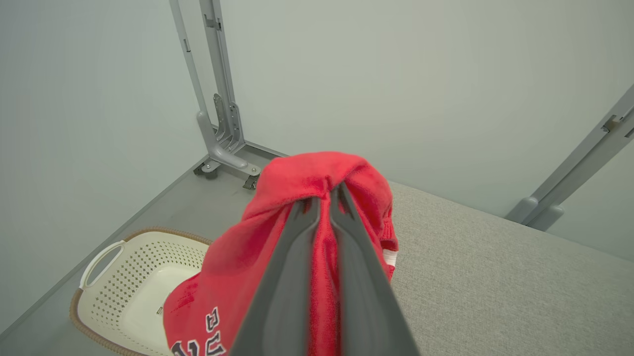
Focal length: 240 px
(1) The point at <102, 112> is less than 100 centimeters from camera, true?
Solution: Yes
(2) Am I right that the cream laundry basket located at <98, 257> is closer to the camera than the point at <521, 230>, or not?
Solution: No
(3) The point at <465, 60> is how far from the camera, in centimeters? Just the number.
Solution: 51.0
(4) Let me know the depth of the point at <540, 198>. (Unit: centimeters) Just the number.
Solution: 62.6
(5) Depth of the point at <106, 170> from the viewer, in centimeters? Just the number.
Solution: 56.1
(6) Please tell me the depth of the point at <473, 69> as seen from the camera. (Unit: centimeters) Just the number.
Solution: 51.6
